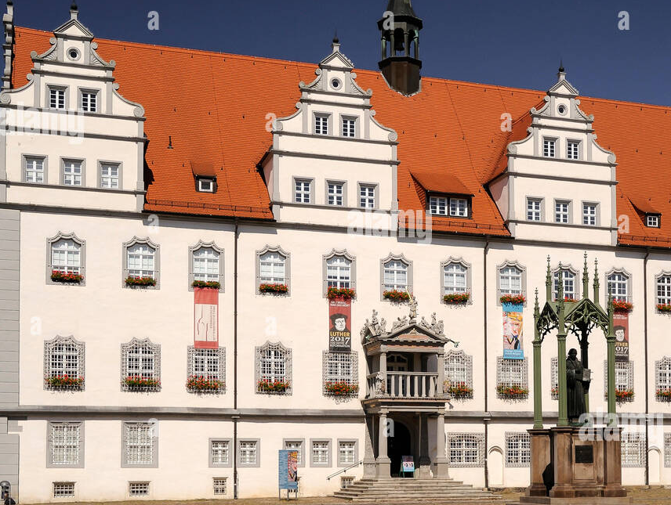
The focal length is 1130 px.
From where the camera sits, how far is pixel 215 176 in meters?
42.9

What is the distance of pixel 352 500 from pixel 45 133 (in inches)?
658

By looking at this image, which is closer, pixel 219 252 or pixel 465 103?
pixel 219 252

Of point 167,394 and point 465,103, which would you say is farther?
point 465,103

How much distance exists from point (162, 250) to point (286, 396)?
700cm

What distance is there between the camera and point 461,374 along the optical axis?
43.8m

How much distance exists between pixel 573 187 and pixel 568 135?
2207 mm

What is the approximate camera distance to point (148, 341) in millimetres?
40557

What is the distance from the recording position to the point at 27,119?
40.1m

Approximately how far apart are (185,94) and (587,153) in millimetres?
16708

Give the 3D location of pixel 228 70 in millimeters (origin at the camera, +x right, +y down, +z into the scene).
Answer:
(-4526, -7743, 48338)

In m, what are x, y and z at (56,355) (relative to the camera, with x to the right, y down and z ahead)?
(-9.58, 3.56, 39.35)

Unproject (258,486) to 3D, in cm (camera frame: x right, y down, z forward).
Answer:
(-280, 851, 4124)

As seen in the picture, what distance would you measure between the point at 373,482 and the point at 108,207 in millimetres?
13624

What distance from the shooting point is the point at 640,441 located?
4583cm

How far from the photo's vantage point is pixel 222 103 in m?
46.6

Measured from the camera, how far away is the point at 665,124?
175 ft

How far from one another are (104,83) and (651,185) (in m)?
24.3

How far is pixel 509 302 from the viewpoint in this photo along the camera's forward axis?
1769 inches

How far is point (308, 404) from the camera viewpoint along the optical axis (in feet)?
138

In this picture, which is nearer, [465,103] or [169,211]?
[169,211]
